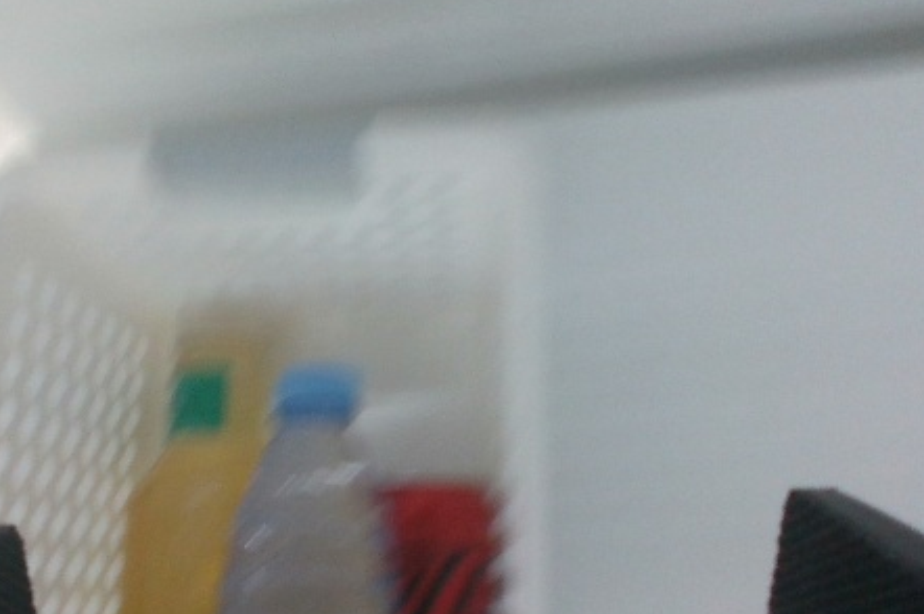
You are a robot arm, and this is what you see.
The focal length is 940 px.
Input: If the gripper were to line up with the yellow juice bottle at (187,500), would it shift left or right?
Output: I'd say left.
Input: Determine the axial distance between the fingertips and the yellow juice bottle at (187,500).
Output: About 8.8 in along the axis.
